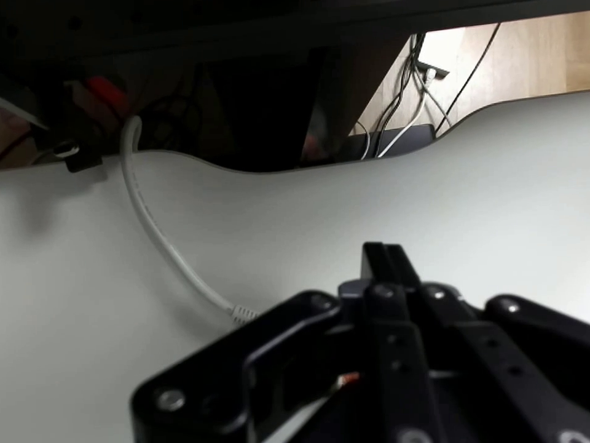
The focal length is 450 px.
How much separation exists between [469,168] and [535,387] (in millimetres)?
293

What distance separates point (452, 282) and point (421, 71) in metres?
0.99

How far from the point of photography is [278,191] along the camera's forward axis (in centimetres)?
34.0

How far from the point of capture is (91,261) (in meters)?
0.33

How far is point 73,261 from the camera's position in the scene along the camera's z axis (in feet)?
1.09

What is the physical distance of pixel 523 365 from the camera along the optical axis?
89 mm

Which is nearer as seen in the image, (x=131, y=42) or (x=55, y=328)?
(x=131, y=42)

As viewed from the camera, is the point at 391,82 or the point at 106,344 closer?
the point at 106,344

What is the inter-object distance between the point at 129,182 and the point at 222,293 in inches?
4.13

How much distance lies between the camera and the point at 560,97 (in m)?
0.36

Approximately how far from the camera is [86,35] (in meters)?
0.23

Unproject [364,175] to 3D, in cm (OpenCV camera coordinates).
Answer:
(5.4, -3.6, 34.5)

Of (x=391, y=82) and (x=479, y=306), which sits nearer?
(x=479, y=306)

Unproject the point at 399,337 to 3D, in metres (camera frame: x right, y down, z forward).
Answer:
(0.023, 0.025, 0.098)

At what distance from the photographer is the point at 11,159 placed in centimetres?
106.4

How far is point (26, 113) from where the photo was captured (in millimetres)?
251

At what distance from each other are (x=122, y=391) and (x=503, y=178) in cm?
32.8

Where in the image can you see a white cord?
(169, 253)
